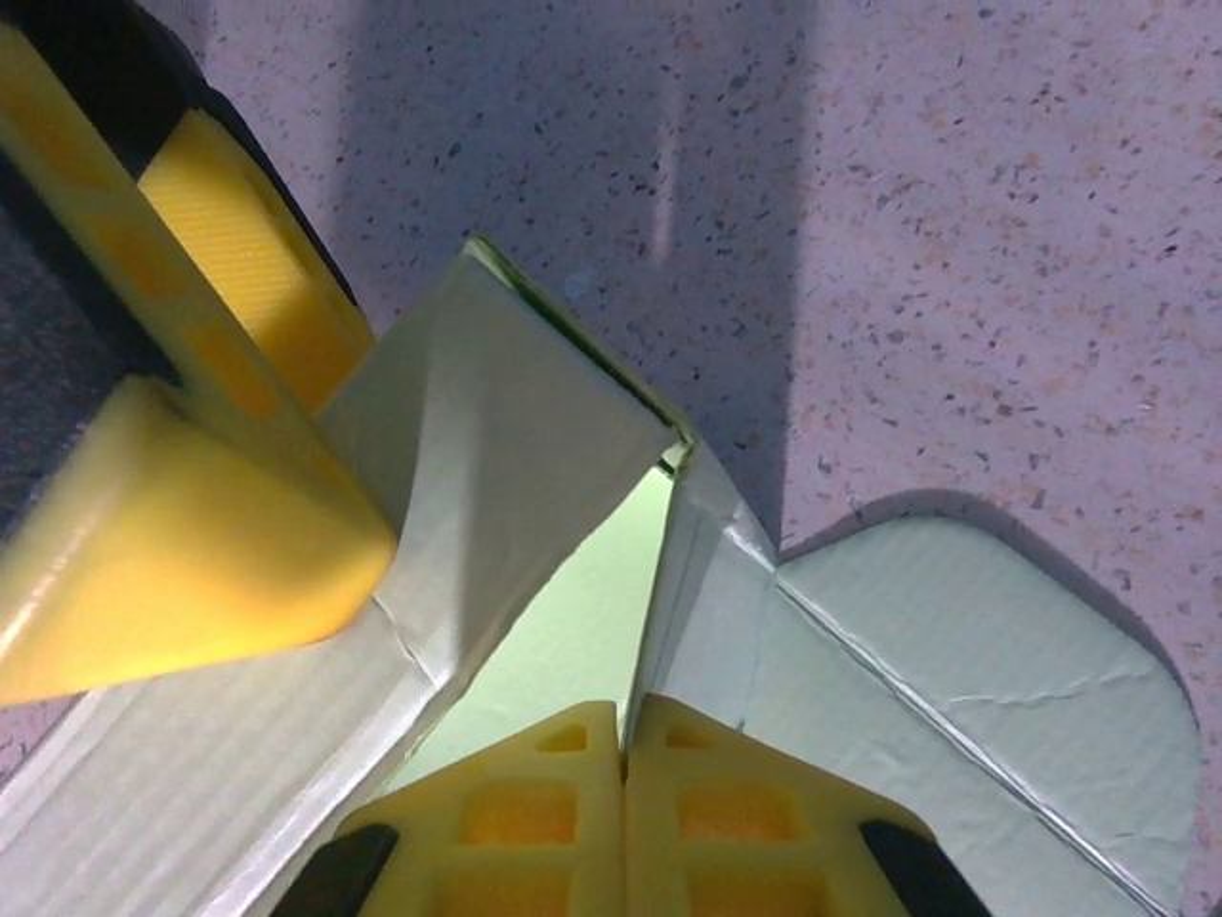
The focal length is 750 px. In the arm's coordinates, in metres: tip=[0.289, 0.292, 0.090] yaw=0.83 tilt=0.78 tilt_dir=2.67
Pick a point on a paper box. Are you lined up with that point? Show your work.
Paper box: pixel (905, 658)
Spot straight below the gripper: (714, 716)
Error right in the picture ≈ 0.041 m
Error up in the picture ≈ 0.012 m
Picture right, in the arm's axes = (cos(yaw), sin(yaw)) = (cos(0.83), sin(0.83)) = (0.675, 0.738)
Picture up, in the arm's axes = (-sin(yaw), cos(yaw)) = (-0.738, 0.675)
Move = error right * picture right + error up * picture up = 0.041 * (0.675, 0.738) + 0.012 * (-0.738, 0.675) = (0.019, 0.038) m
Goal = tip + move = (0.289, 0.292) + (0.019, 0.038) = (0.308, 0.330) m
Length of the move = sqrt(0.019^2 + 0.038^2) = 0.042 m
Lined up (within 0.02 m)? 0.042 >= 0.02, so no
